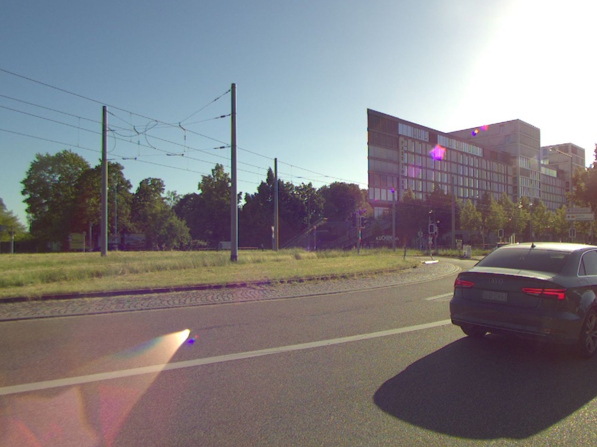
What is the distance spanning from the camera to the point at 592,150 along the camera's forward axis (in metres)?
48.8

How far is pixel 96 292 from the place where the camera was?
34.5ft

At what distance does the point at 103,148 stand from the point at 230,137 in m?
8.65

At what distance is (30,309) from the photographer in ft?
27.9

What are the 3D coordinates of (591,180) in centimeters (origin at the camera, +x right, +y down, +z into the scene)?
(3206, -456, 4717)

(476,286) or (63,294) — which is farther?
(63,294)

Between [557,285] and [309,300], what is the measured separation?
16.9ft

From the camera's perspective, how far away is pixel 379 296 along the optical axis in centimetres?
1007

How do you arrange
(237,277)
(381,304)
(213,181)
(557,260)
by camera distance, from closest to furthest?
(557,260), (381,304), (237,277), (213,181)

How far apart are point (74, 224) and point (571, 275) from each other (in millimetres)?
86350

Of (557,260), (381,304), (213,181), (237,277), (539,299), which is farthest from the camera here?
(213,181)

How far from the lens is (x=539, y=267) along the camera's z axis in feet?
16.9

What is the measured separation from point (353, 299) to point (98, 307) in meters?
5.00

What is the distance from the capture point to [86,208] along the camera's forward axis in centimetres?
7709

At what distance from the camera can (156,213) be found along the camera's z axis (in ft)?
227

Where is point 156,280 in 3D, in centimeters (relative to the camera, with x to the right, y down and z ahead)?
(-354, 137, 1156)

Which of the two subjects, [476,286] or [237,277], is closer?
[476,286]

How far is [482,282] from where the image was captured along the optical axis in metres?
5.22

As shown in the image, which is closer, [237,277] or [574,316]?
[574,316]

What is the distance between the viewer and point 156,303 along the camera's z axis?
903 cm

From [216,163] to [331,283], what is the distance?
61.5m

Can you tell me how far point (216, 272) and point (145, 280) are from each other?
2.56m

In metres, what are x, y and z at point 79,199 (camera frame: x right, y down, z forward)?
(-36.30, -3.78, 78.20)
